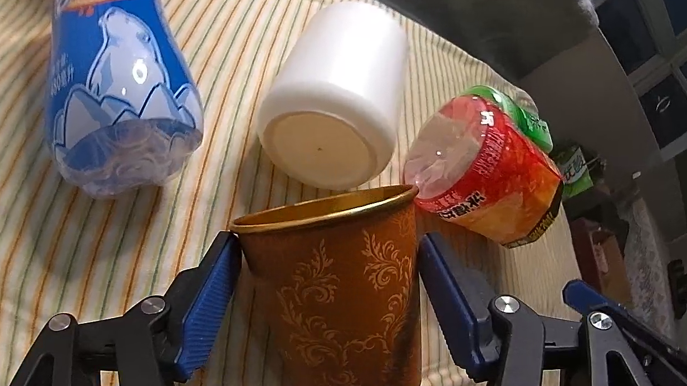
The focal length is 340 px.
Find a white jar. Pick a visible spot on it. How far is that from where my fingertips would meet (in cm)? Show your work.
Where the fingertips would meet: at (329, 237), depth ~ 13.1 cm
White jar: at (337, 107), depth ~ 14.6 cm
Ahead = object depth - fingertip depth = 14.6 - 13.1 = 1.5 cm
Right of the fingertips ~ 0.3 cm
Down from the fingertips ~ -5.2 cm
Distance = sqrt(ahead**2 + right**2 + down**2) = sqrt(1.5**2 + 0.3**2 + (-5.2)**2) = 5.4 cm
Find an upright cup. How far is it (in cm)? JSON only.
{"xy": [337, 302], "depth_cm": 9.6}
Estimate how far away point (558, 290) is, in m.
0.288
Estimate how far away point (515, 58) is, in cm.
49.7
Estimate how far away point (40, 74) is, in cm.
13.3
